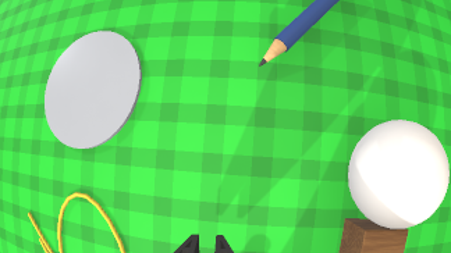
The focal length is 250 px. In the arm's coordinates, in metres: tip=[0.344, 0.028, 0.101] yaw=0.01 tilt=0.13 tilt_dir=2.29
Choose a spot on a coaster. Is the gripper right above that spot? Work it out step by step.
Coaster: at (92, 89)
Spot straight below the gripper: (211, 236)
Error right in the image ≈ -0.100 m
Error up in the image ≈ 0.107 m
Image right, in the arm's axes = (cos(yaw), sin(yaw)) = (cos(0.01), sin(0.01)) = (1.000, 0.010)
Image up, in the arm's axes = (-sin(yaw), cos(yaw)) = (-0.010, 1.000)
Move = error right · image right + error up · image up = -0.100 · (1.000, 0.010) + 0.107 · (-0.010, 1.000) = (-0.101, 0.106) m
Target = tip + move = (0.344, 0.028) + (-0.101, 0.106) = (0.243, 0.134) m
Distance to move = √((-0.101)² + 0.106²) = 0.146 m
Lined up (within 0.02 m)? 0.146 ≥ 0.02, so no
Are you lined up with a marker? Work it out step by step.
Marker: at (306, 20)
Spot straight below the gripper: (211, 236)
Error right in the image ≈ 0.066 m
Error up in the image ≈ 0.155 m
Image right, in the arm's axes = (cos(yaw), sin(yaw)) = (cos(0.01), sin(0.01)) = (1.000, 0.010)
Image up, in the arm's axes = (-sin(yaw), cos(yaw)) = (-0.010, 1.000)
Move = error right · image right + error up · image up = 0.066 · (1.000, 0.010) + 0.155 · (-0.010, 1.000) = (0.064, 0.156) m
Target = tip + move = (0.344, 0.028) + (0.064, 0.156) = (0.408, 0.184) m
Distance to move = √(0.064² + 0.156²) = 0.169 m
Lined up (within 0.02 m)? 0.169 ≥ 0.02, so no
